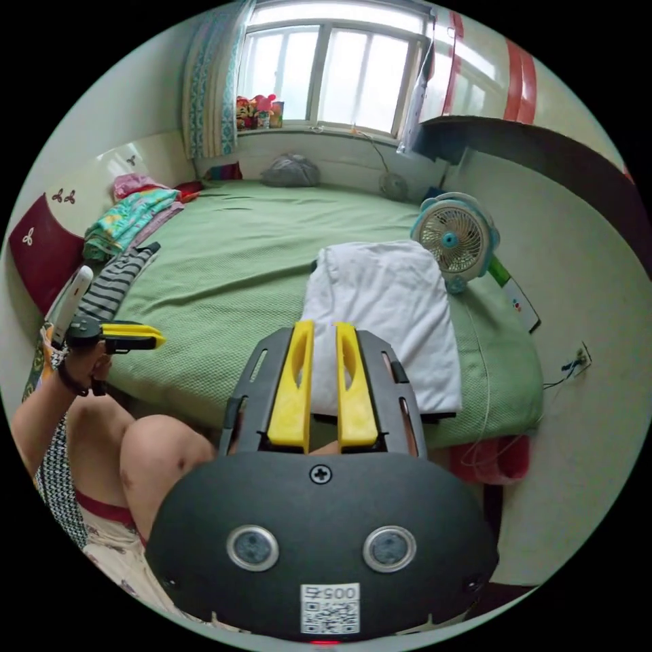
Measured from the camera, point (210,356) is 0.36 m away.
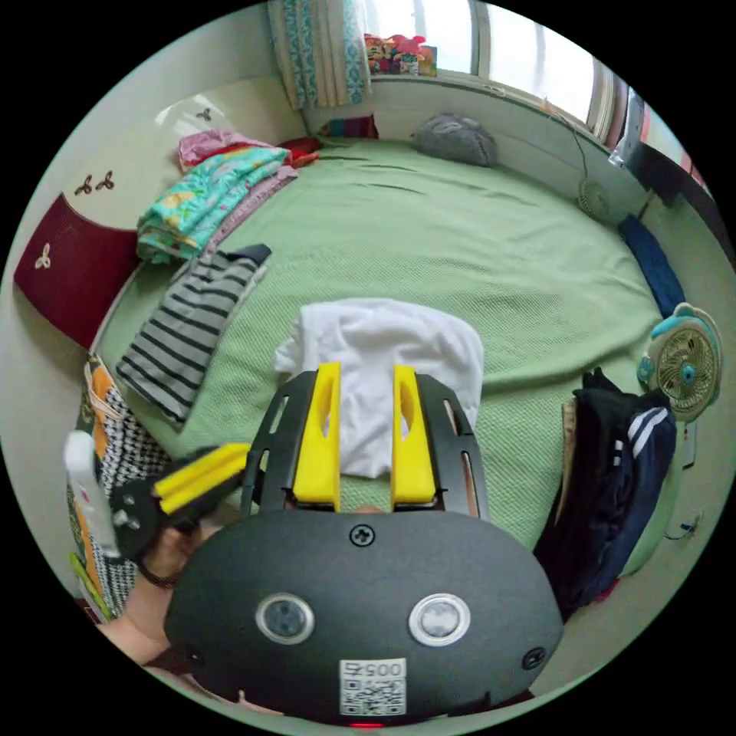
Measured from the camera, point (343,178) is 0.60 m away.
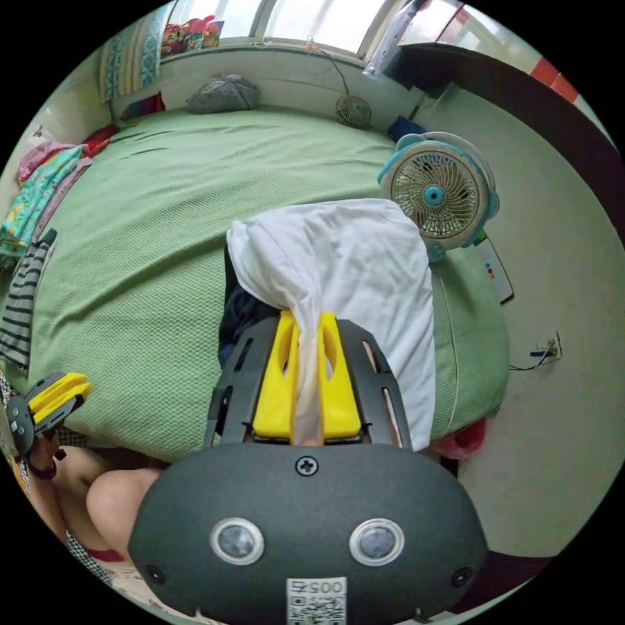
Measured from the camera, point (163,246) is 0.32 m away.
